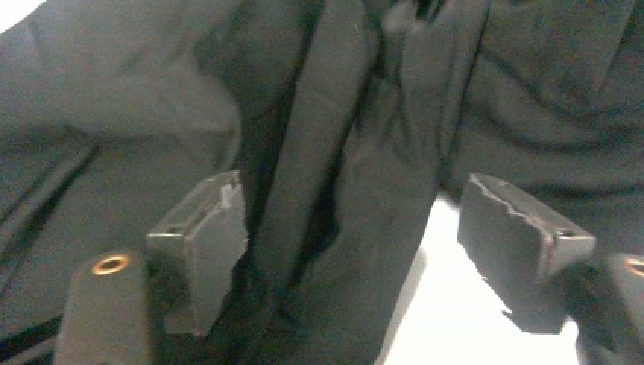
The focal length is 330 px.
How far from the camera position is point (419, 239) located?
3.96 inches

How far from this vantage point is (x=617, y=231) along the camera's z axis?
10.1 cm

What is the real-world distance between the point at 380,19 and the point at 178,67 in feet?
0.258

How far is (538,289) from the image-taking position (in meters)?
0.067

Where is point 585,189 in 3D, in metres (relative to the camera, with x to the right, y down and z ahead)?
(0.086, 0.002, 0.107)

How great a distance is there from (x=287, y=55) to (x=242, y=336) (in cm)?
9.2

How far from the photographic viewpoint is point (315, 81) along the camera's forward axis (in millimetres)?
98

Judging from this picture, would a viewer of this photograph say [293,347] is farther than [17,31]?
No

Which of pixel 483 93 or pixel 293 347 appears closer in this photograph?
pixel 293 347

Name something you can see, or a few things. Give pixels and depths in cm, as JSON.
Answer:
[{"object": "garment", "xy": [327, 114], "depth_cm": 9.8}]

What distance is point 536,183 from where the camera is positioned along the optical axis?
0.108 metres

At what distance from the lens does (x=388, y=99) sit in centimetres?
10.4

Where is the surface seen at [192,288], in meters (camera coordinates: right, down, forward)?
(-0.026, 0.021, 0.065)

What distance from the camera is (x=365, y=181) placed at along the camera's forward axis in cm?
9.8

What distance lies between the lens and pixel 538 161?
0.110m

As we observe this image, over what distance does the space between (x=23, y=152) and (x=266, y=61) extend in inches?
3.49

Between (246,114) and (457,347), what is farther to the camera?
(246,114)

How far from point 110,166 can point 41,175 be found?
0.074ft
